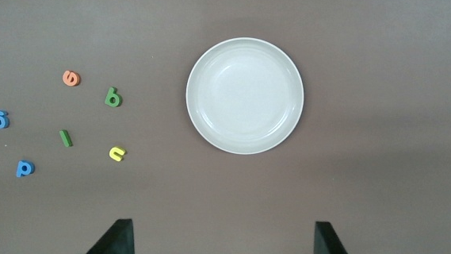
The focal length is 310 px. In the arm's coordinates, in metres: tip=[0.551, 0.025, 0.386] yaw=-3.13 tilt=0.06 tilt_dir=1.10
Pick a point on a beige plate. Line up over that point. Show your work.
Beige plate: pixel (245, 95)
Where the gripper would land: (245, 112)
Error right in the picture ≈ 0.001 m
Error up in the picture ≈ 0.030 m
Picture right, in the arm's axes = (cos(yaw), sin(yaw)) = (cos(-3.13), sin(-3.13)) = (-1.000, -0.012)
Picture up, in the arm's axes = (-sin(yaw), cos(yaw)) = (0.012, -1.000)
Move = error right · picture right + error up · picture up = 0.001 · (-1.000, -0.012) + 0.030 · (0.012, -1.000) = (-0.001, -0.030) m
Target = tip + move = (0.551, 0.025) + (-0.001, -0.030) = (0.550, -0.005) m
Distance to move = √((-0.001)² + (-0.030)²) = 0.030 m
Lined up already (within 0.02 m)? 0.030 ≥ 0.02, so no
